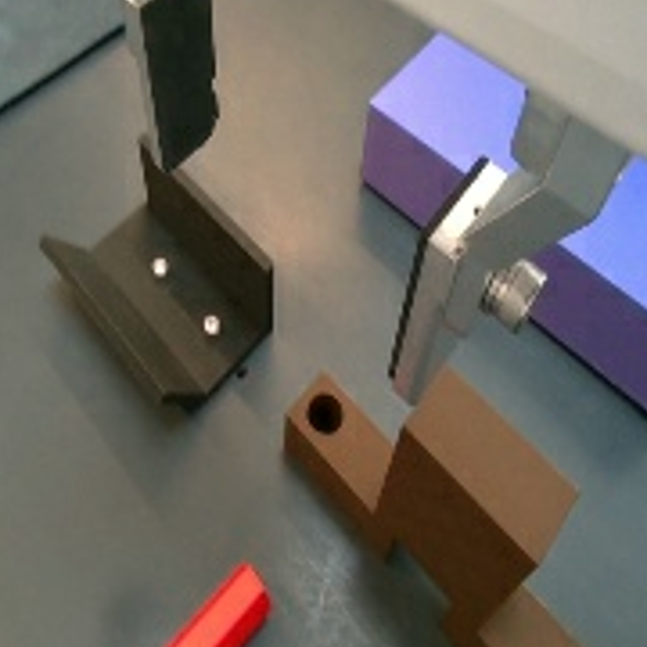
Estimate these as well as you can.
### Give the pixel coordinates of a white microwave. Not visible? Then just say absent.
absent

